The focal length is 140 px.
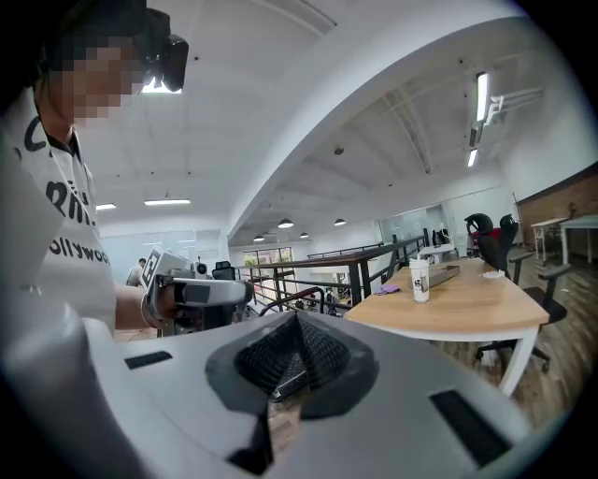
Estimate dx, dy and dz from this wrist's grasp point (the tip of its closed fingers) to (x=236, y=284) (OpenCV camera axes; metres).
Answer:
(-0.062, -0.004, 0.041)

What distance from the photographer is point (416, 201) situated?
468.2 cm

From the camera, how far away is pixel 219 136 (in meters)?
2.235

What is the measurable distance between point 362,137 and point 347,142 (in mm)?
384

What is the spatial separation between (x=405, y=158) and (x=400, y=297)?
491.9cm

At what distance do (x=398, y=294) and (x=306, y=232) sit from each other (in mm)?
6590

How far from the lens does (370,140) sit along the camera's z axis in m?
2.837

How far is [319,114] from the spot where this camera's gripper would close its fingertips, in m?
1.541

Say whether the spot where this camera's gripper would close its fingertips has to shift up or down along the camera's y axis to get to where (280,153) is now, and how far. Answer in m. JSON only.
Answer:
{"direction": "up", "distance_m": 1.166}

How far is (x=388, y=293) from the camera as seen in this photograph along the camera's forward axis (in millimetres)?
733

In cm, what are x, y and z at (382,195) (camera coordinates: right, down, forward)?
(362.2, -199.2, 538.6)

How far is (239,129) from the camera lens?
221.4 centimetres

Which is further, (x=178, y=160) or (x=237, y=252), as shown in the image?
(x=237, y=252)

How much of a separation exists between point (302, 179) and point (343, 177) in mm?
1425

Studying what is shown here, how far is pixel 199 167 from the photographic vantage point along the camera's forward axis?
294.6cm

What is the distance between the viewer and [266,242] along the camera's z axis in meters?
7.018

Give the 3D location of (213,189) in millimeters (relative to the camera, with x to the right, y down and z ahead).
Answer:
(-2689, -1649, 3942)

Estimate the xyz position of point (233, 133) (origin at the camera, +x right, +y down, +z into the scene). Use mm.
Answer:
(-1298, -2154, 2262)

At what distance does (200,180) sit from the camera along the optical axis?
3.393m

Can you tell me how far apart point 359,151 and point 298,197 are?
9.106ft

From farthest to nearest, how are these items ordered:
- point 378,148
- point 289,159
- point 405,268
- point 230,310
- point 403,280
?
1. point 378,148
2. point 289,159
3. point 405,268
4. point 403,280
5. point 230,310

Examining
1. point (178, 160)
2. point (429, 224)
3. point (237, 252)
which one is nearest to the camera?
point (178, 160)

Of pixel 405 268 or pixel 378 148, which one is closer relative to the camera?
pixel 405 268

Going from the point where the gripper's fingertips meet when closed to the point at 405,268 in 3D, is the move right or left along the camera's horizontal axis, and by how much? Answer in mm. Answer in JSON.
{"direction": "right", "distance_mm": 1093}

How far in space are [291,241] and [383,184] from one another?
4978 mm

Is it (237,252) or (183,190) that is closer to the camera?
(183,190)

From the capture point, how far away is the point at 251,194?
249.3cm
